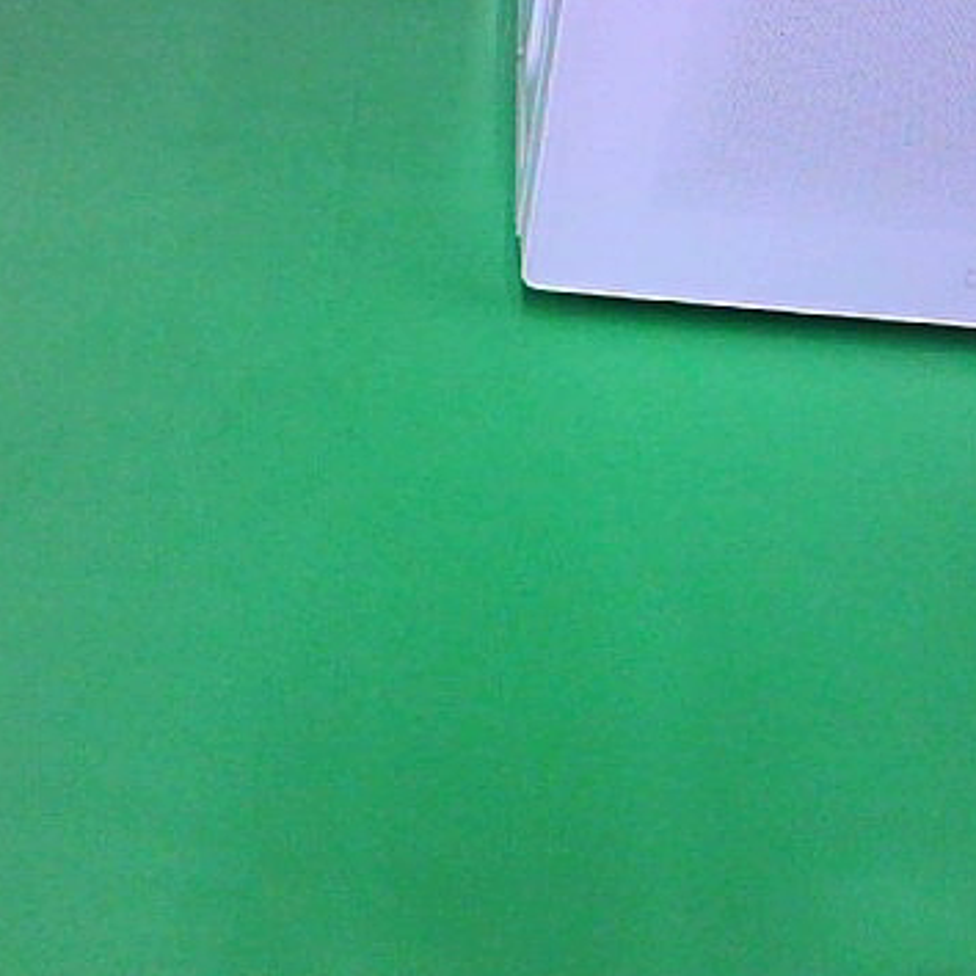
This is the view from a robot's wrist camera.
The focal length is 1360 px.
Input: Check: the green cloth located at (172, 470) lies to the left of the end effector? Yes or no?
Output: yes
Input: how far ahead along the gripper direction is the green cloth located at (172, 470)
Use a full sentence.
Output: The forward distance from the fingertips along the approach axis to the green cloth located at (172, 470) is 0.329 m.
